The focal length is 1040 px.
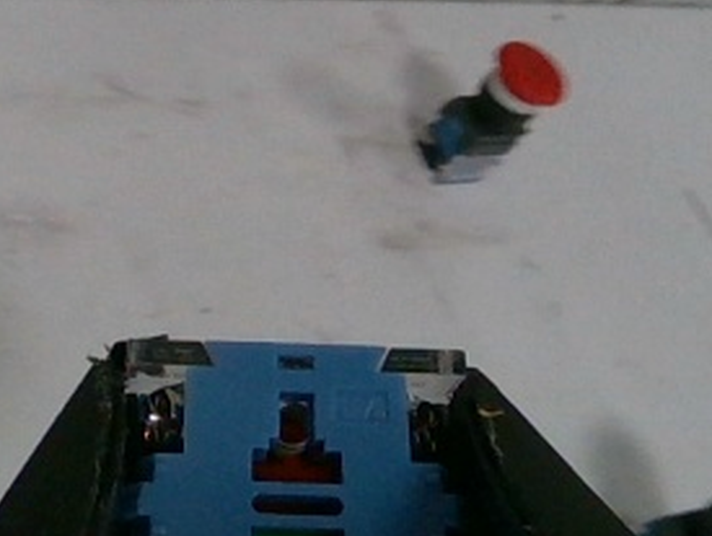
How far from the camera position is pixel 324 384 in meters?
0.094

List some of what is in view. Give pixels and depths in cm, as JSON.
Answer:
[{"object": "red button", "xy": [498, 112], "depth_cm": 49.6}]

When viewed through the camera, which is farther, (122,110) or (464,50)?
(464,50)

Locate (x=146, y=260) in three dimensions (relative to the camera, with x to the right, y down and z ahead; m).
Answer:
(-0.086, -0.003, 0.418)

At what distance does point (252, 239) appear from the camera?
45.2 cm

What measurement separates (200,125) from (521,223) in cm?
17.6

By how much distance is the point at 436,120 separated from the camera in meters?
0.525

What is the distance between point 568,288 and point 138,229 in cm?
22.5

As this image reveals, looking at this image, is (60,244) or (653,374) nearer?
(60,244)

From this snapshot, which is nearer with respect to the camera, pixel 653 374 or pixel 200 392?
pixel 200 392

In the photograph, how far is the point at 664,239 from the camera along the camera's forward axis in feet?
1.955

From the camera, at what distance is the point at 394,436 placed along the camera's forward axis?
9.4 centimetres

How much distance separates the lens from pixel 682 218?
0.614 meters

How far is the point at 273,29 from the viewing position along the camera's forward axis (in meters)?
0.528

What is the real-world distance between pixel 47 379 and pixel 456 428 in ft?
0.981

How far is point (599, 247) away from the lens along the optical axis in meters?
0.565

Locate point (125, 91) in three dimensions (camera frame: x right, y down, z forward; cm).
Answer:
(-10.4, -8.0, 45.6)

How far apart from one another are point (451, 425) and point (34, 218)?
33.2 centimetres
